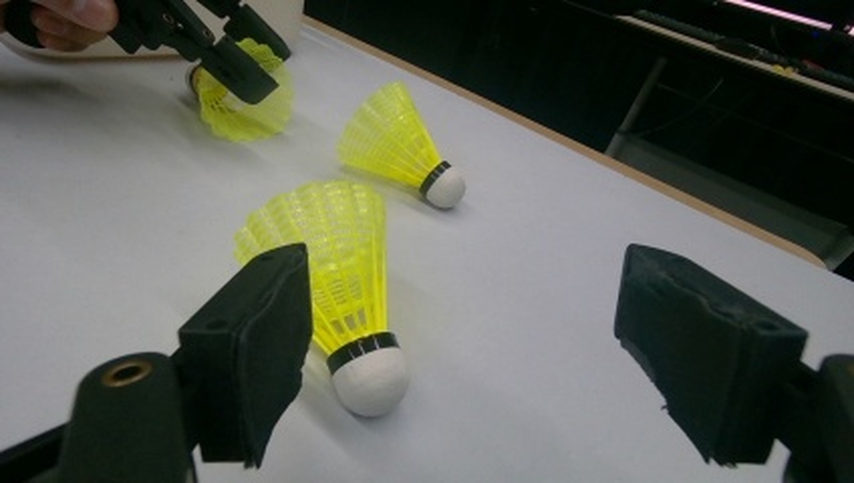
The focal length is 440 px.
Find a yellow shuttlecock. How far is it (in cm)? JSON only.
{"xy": [327, 216], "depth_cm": 16.5}
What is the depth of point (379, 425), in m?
0.157
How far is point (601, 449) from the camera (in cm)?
17.1
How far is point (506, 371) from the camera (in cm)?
19.2
